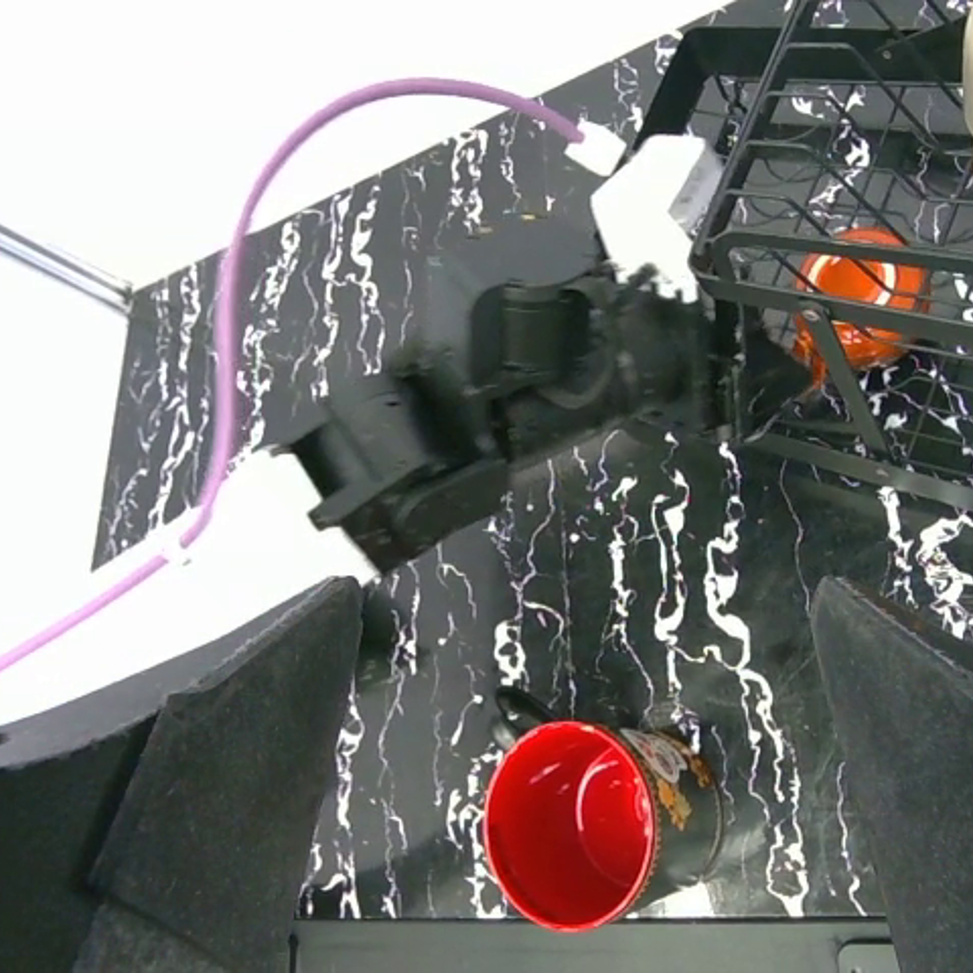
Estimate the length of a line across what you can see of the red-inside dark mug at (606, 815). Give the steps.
Actual size ~ 14.1 cm
Edges: (488, 805), (722, 826)
Size in the image = sqrt((722 - 488)**2 + (826 - 805)**2) = 235 px
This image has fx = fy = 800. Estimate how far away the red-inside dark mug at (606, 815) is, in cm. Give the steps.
Distance from the camera = focal length * actual size / size in the image = 800 * 14.1 / 235 = 48.0 cm
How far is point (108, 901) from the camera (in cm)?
7.1
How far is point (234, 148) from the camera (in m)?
0.827
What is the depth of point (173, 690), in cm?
9.1
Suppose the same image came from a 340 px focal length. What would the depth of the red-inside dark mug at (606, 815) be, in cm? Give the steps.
Distance from the camera = focal length * actual size / size in the image = 340 * 14.1 / 235 = 20.4 cm
